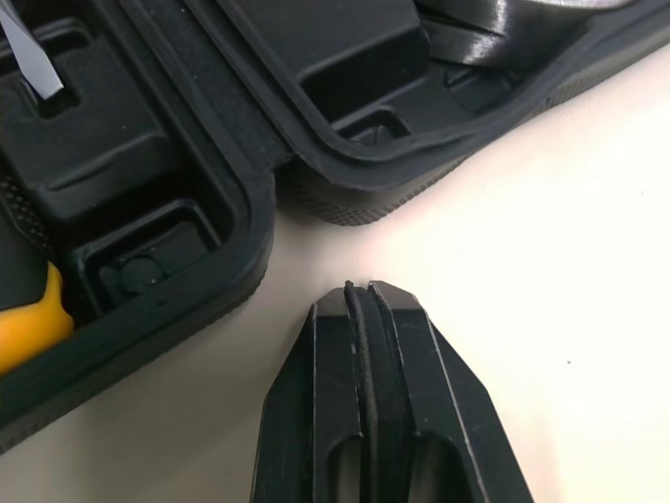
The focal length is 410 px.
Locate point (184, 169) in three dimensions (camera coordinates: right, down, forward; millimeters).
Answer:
(-30, -17, 83)

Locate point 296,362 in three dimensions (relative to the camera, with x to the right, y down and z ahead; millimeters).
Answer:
(-6, 19, 70)

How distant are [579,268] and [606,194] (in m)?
0.025

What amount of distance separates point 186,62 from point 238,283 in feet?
0.160

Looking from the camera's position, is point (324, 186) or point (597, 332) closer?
point (324, 186)

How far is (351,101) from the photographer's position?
0.095 m

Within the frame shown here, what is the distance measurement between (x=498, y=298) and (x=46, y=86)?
11.4 centimetres

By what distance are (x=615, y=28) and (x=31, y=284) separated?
13.1cm

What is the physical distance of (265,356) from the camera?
9.3cm

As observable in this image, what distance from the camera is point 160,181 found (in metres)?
0.084

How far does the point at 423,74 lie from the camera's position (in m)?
0.100

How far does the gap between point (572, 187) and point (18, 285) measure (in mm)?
131

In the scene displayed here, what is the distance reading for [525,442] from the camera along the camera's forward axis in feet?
0.306

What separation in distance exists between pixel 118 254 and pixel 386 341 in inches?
2.40

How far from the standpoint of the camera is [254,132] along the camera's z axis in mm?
77

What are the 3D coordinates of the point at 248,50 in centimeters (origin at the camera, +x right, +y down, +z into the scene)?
(-1.7, -4.2, 8.4)

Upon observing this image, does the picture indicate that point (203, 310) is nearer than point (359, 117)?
Yes

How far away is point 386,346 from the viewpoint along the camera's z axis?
69 mm

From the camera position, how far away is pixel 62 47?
0.093 metres

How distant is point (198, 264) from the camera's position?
6.6 cm
